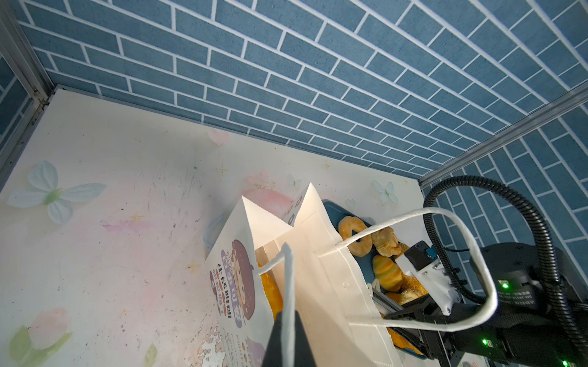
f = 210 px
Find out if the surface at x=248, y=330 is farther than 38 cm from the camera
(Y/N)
N.

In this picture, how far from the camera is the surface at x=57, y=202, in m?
Approx. 0.337 m.

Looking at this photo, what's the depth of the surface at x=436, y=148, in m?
Approx. 0.728 m.

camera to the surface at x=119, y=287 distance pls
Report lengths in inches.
Approx. 12.9 in.

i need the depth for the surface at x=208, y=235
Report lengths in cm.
Approx. 41.5 cm.

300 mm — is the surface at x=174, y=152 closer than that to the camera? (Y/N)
N.

